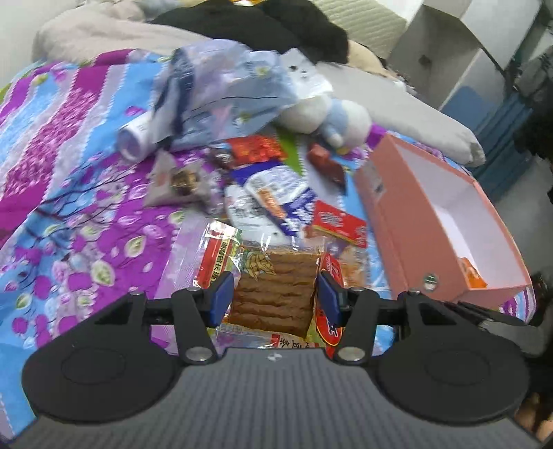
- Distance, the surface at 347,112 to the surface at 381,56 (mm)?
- 1792 mm or so.
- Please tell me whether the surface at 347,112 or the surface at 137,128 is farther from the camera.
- Farther: the surface at 347,112
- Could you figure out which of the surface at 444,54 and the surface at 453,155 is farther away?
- My answer is the surface at 444,54.
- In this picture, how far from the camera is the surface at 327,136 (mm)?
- 479 mm, roughly.
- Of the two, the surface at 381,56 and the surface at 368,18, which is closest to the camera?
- Closer: the surface at 368,18
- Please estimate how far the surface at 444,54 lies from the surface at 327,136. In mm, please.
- roughly 2096 mm
